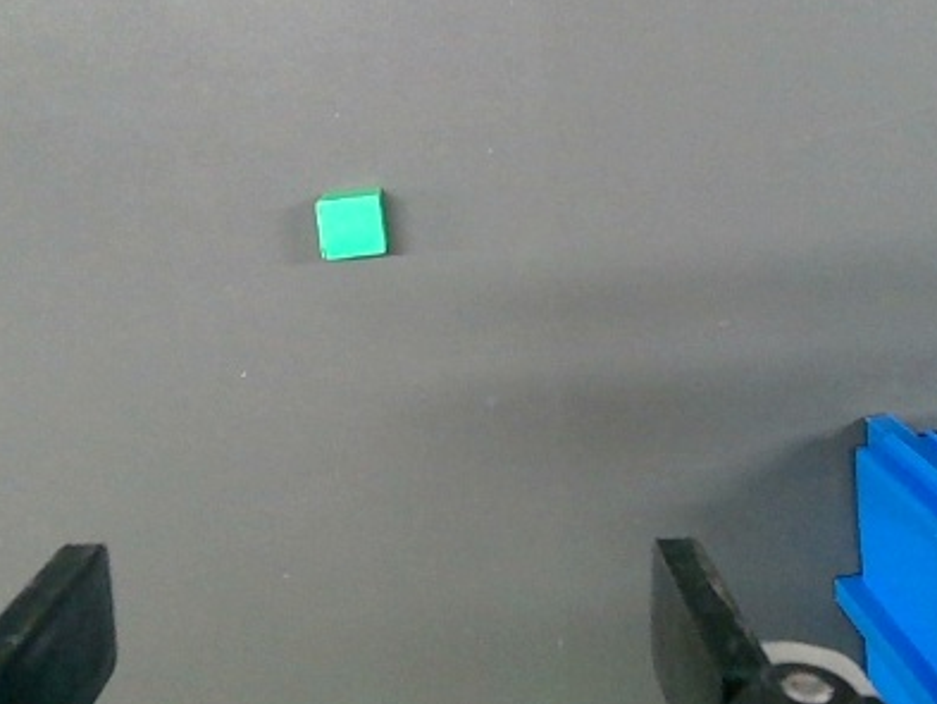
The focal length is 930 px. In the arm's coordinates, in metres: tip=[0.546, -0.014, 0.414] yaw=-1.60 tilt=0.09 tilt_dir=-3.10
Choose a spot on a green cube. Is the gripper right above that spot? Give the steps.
Green cube: pixel (349, 218)
Going straight down, the gripper lands at: (422, 235)
Error right in the picture ≈ -0.043 m
Error up in the picture ≈ 0.015 m
Picture right, in the arm's axes = (cos(yaw), sin(yaw)) = (cos(-1.60), sin(-1.60)) = (-0.029, -1.000)
Picture up, in the arm's axes = (-sin(yaw), cos(yaw)) = (1.000, -0.029)
Move = error right × picture right + error up × picture up = -0.043 × (-0.029, -1.000) + 0.015 × (1.000, -0.029) = (0.016, 0.043) m
Target = tip + move = (0.546, -0.014) + (0.016, 0.043) = (0.562, 0.029) m
Distance to move = √(0.016² + 0.043²) = 0.046 m
Lined up (within 0.02 m)? 0.046 ≥ 0.02, so no
